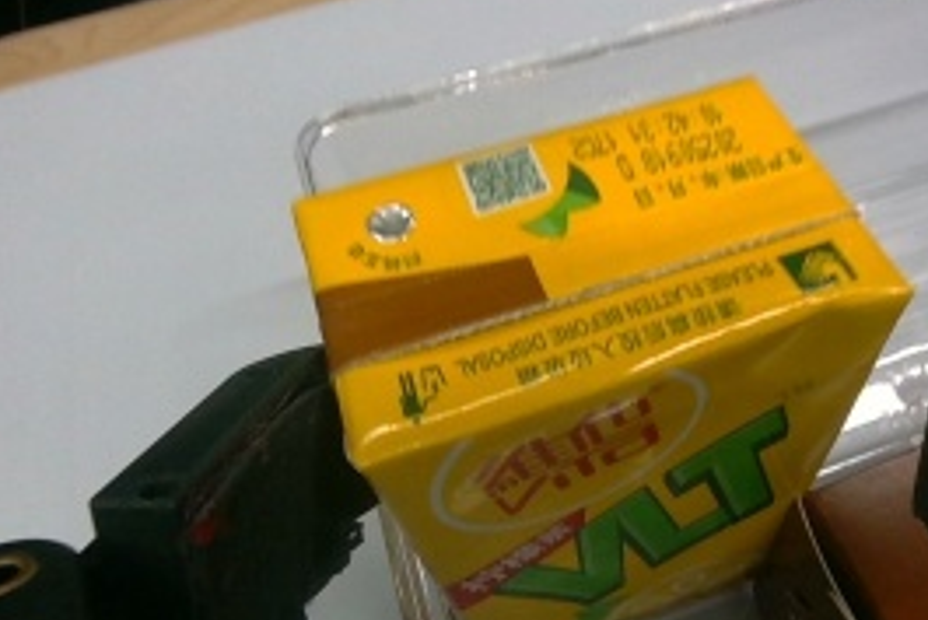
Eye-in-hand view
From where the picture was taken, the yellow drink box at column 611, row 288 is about 8.4 centimeters away.
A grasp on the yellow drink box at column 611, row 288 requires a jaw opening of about 6.2 centimeters.
